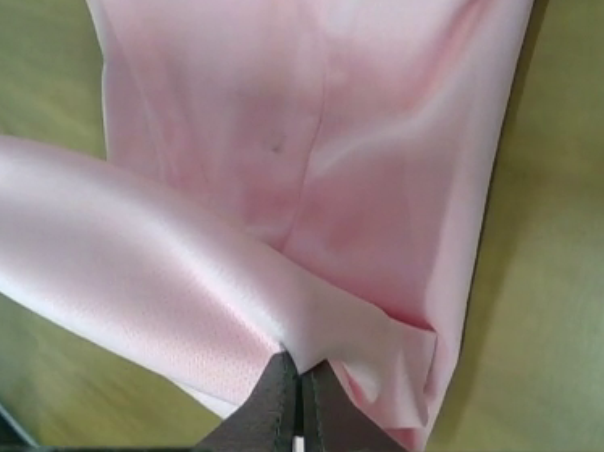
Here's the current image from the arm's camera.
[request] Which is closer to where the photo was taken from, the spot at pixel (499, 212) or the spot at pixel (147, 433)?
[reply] The spot at pixel (499, 212)
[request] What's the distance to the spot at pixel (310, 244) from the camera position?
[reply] 24.1 cm
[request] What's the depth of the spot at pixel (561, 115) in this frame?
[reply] 19.3 cm
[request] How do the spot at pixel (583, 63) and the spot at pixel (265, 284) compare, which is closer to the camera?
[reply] The spot at pixel (265, 284)
